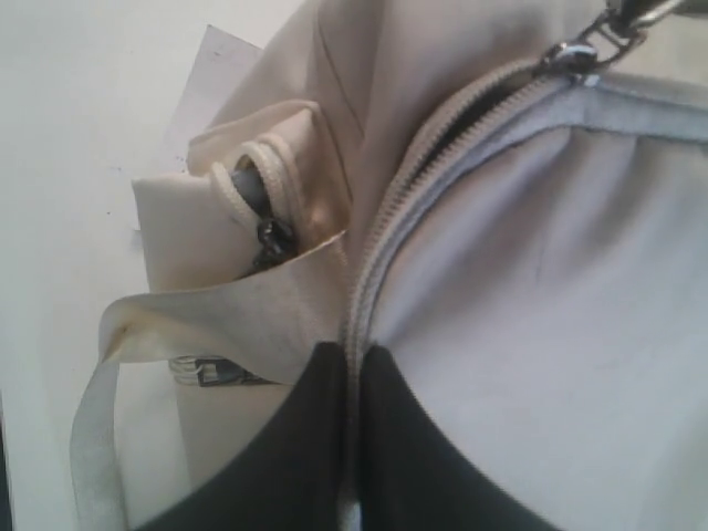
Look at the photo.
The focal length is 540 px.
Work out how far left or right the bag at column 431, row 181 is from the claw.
Right 1.7 centimeters
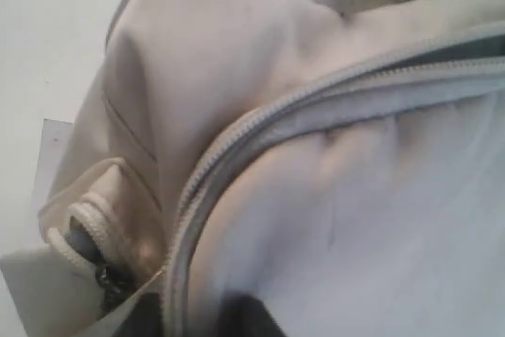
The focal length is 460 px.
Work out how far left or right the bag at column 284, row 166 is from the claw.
Right 2.0 centimeters
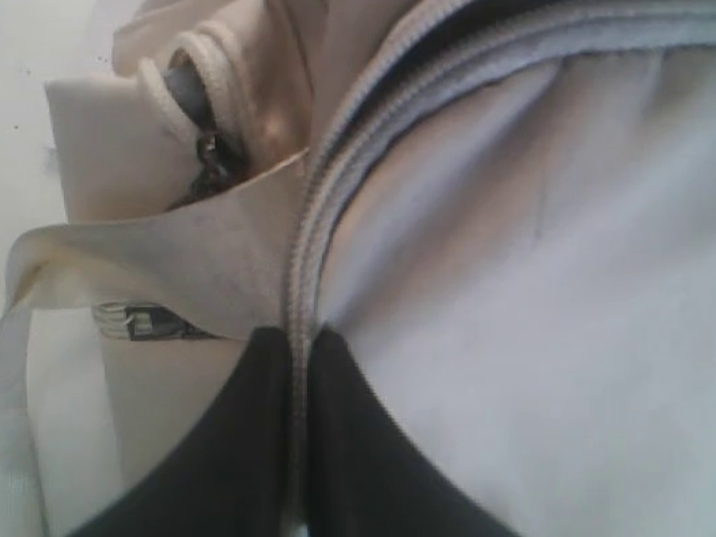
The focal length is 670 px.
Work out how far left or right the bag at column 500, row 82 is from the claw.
Right 3.9 centimeters
